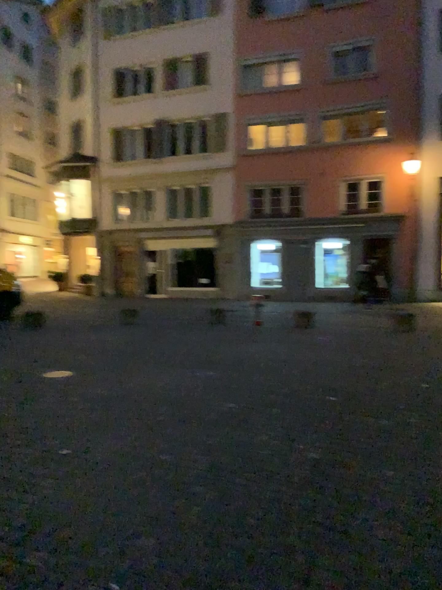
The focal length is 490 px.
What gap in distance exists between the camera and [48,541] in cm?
233

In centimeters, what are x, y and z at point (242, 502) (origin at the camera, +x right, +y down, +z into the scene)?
(12, 117, 268)

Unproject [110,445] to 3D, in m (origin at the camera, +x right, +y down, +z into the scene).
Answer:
(-0.79, 1.13, 3.53)

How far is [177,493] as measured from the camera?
279 centimetres

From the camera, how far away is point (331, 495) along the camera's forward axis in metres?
2.74

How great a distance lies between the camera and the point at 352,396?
4.57m

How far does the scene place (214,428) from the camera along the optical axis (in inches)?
151

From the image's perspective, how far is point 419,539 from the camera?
2270 millimetres

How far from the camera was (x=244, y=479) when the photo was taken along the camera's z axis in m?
2.96

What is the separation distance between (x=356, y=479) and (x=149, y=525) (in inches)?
49.7

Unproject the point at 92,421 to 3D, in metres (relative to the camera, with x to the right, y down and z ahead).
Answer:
(-1.06, 1.10, 4.03)

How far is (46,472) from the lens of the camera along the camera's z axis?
10.1 ft

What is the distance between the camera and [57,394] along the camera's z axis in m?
4.84

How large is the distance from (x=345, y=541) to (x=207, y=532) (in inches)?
25.9
